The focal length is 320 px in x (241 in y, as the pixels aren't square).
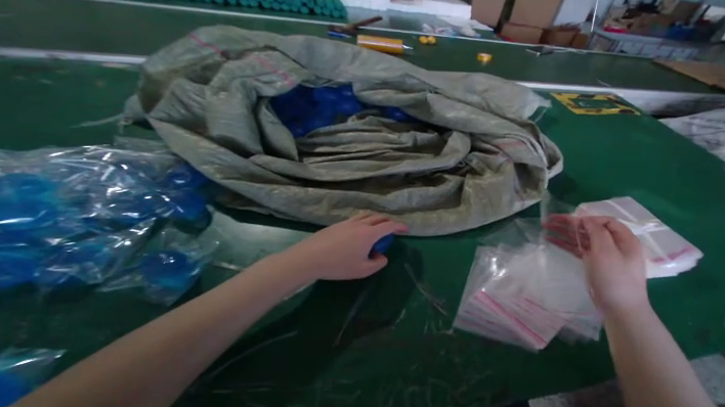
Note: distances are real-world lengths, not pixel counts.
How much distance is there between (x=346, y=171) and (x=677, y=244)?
52.8 centimetres

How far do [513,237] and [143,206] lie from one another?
502 mm

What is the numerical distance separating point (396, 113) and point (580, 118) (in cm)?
55.5

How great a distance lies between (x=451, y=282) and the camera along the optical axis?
40.6cm

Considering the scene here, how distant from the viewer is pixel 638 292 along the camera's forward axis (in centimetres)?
23.7

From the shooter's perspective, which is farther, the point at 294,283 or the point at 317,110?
the point at 317,110

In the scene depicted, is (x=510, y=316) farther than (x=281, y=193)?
No

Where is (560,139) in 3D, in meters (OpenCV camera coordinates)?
(0.487, -0.213, 0.684)

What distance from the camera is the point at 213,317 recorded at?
31.2cm

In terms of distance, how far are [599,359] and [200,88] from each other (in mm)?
771

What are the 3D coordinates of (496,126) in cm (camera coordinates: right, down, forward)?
(23.9, -18.5, 52.3)

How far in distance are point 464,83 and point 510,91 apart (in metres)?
0.126

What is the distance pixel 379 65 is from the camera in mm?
720

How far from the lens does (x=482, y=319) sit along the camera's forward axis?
0.364 metres

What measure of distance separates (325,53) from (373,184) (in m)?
0.419

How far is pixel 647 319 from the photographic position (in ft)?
0.755

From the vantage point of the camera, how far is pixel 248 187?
1.642ft

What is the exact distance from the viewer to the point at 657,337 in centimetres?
22.3

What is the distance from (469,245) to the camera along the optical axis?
44.8cm

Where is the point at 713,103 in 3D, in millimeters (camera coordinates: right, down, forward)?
(1455, -555, 961)

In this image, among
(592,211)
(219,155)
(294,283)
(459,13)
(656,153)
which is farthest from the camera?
(459,13)

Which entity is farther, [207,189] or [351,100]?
[351,100]

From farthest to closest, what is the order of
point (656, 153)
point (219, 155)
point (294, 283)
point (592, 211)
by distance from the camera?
point (656, 153), point (219, 155), point (592, 211), point (294, 283)
